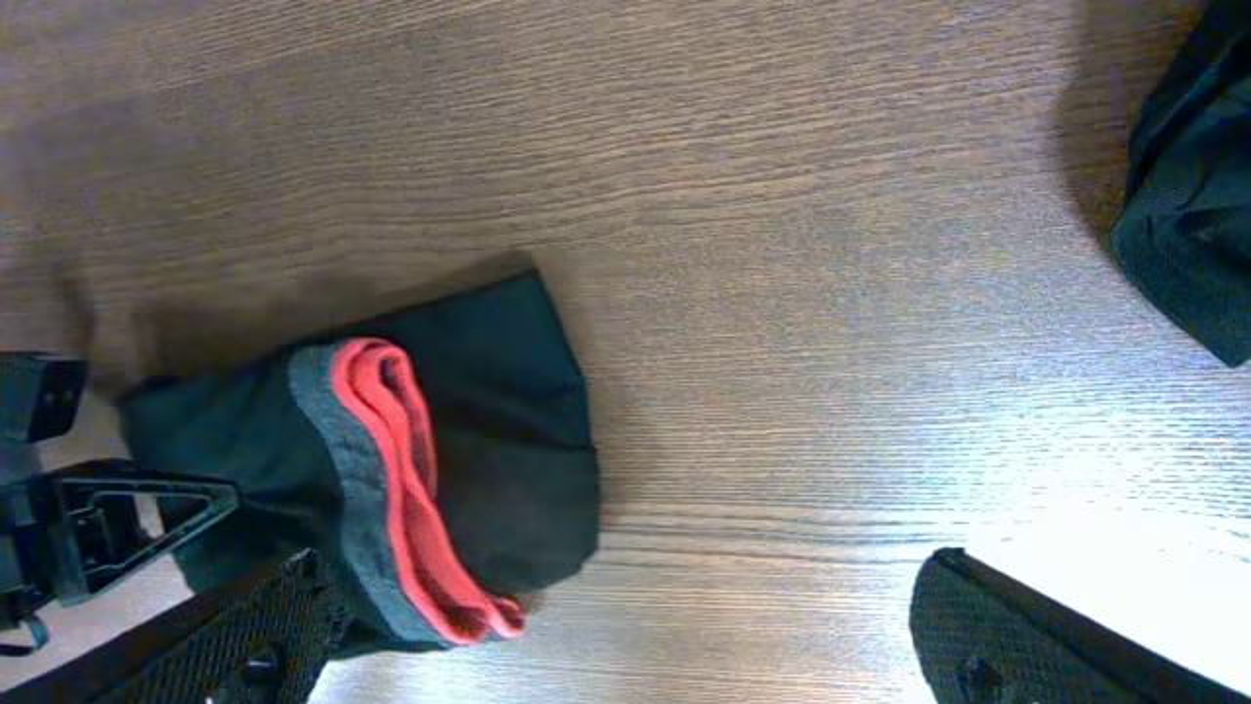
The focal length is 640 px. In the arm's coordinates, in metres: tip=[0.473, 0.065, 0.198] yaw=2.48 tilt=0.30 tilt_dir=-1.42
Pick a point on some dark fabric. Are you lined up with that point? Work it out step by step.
Dark fabric: at (1183, 227)
Spot straight below the gripper: (721, 330)
Gap right in the picture: about 0.166 m
Gap up in the picture: about 0.049 m
Picture right, in the arm's axes = (cos(yaw), sin(yaw)) = (cos(2.48), sin(2.48)) = (-0.789, 0.614)
Picture up, in the arm's axes = (-sin(yaw), cos(yaw)) = (-0.614, -0.789)
Move = gap right * picture right + gap up * picture up = 0.166 * (-0.789, 0.614) + 0.049 * (-0.614, -0.789) = (-0.161, 0.063) m
Target = tip + move = (0.473, 0.065) + (-0.161, 0.063) = (0.312, 0.128) m
Length of the move = sqrt((-0.161)^2 + 0.063^2) = 0.173 m
Lined up (within 0.02 m)? 0.173 >= 0.02, so no
